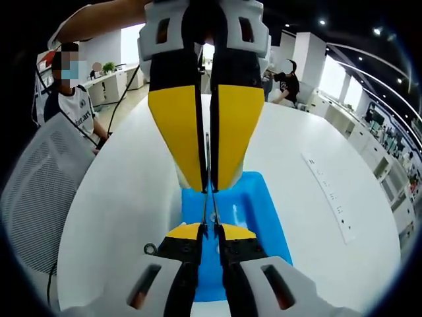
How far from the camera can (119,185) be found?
0.730ft

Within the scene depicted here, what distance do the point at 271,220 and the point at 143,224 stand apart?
18.7cm

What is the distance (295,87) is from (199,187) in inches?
87.04

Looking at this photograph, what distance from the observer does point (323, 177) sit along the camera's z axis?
29.2 centimetres

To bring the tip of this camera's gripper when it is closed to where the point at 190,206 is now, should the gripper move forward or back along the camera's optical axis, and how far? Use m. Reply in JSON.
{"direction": "forward", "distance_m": 0.084}

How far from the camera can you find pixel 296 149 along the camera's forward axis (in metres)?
0.373

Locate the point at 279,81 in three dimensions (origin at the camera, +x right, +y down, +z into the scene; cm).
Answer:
(106.6, -126.0, 178.1)

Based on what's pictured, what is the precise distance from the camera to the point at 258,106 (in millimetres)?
53

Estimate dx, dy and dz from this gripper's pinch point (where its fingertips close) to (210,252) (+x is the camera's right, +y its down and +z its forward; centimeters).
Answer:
(-0.6, 6.3, 3.5)

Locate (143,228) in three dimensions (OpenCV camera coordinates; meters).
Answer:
(-0.103, 0.101, 0.175)

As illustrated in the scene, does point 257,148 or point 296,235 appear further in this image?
point 257,148

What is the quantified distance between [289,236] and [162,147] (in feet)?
1.052

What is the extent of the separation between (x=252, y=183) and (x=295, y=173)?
0.516 feet

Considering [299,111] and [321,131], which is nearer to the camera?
[321,131]

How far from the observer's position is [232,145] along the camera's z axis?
56 millimetres

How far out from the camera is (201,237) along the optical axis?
0.083 m

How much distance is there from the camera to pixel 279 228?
0.145m

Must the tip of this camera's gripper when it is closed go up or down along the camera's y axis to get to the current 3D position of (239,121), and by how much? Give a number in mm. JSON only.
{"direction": "up", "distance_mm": 78}

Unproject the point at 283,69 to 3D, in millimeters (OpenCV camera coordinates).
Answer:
(1015, -1299, 1473)

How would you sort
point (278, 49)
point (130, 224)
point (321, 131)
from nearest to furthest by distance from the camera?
1. point (130, 224)
2. point (321, 131)
3. point (278, 49)

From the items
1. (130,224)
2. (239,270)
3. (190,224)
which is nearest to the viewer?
(239,270)

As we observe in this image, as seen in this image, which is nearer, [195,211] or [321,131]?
[195,211]

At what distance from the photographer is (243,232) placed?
8.6 centimetres

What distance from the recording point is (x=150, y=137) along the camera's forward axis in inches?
13.34

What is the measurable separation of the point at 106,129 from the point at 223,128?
234.6cm

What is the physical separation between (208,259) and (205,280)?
0.032 metres

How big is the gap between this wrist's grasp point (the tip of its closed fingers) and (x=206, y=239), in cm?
6.9
